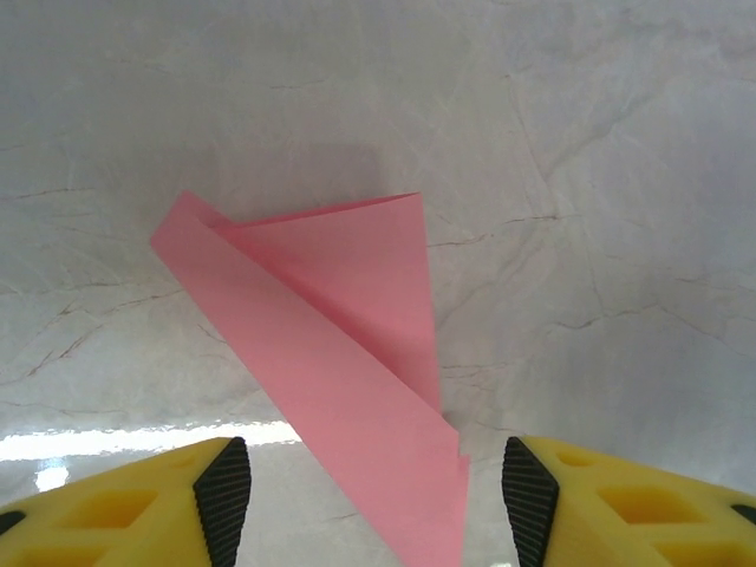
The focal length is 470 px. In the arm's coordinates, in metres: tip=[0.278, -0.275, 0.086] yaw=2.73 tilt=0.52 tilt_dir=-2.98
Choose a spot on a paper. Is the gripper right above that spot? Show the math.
Paper: at (315, 295)
Going straight down, the gripper lands at: (284, 359)
Offset right in the image ≈ 0.010 m
Offset up in the image ≈ 0.021 m
Image right, in the arm's axes = (cos(yaw), sin(yaw)) = (cos(2.73), sin(2.73)) = (-0.916, 0.400)
Image up, in the arm's axes = (-sin(yaw), cos(yaw)) = (-0.400, -0.916)
Move = offset right · image right + offset up · image up = 0.010 · (-0.916, 0.400) + 0.021 · (-0.400, -0.916) = (-0.018, -0.015) m
New position = tip + move = (0.278, -0.275) + (-0.018, -0.015) = (0.260, -0.290) m
Distance to move = √((-0.018)² + (-0.015)²) = 0.023 m
Lined up (within 0.02 m)? 0.023 ≥ 0.02, so no
